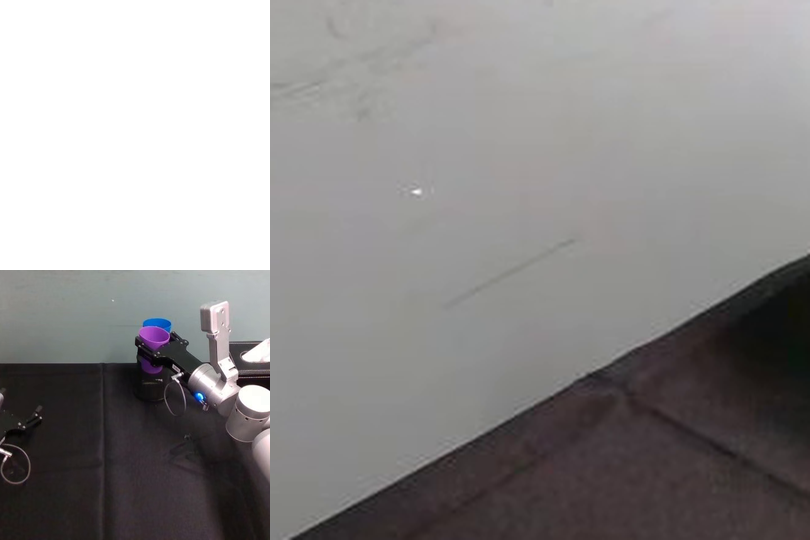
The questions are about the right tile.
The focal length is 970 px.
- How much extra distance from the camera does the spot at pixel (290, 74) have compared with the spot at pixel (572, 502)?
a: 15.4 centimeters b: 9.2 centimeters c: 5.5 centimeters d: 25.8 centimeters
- d
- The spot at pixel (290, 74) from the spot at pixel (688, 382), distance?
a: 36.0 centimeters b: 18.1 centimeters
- a
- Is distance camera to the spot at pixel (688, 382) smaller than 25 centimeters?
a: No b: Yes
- a
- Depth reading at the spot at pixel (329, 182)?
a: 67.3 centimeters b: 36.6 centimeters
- a
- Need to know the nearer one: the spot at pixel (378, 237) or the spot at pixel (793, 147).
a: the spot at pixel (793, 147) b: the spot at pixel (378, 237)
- b
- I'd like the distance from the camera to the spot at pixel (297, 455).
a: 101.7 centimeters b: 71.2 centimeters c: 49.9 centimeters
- b
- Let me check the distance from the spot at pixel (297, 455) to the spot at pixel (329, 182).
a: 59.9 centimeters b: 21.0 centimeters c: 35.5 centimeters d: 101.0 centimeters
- b
